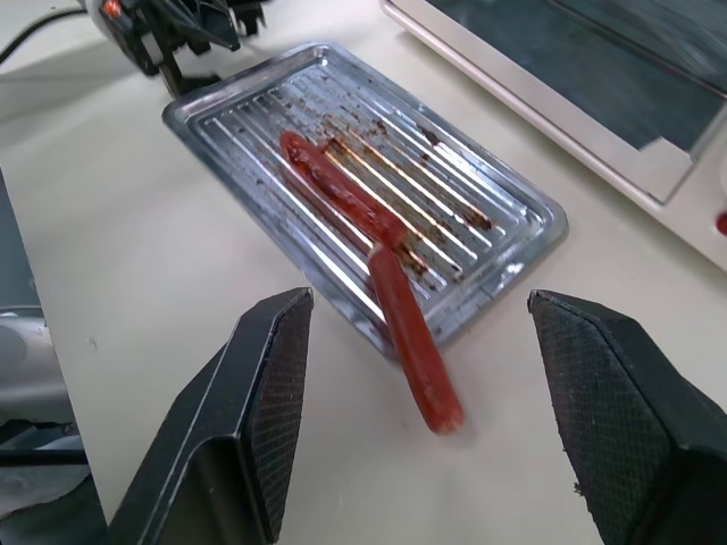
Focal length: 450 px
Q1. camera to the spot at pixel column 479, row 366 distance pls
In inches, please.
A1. 8.3

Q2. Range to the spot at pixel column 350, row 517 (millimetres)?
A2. 172

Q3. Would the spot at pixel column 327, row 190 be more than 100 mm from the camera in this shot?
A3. Yes.

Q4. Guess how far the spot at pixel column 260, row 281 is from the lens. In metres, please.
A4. 0.237

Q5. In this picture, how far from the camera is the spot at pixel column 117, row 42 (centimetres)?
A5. 29.2

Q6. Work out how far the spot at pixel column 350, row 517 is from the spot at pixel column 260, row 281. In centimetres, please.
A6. 12.1

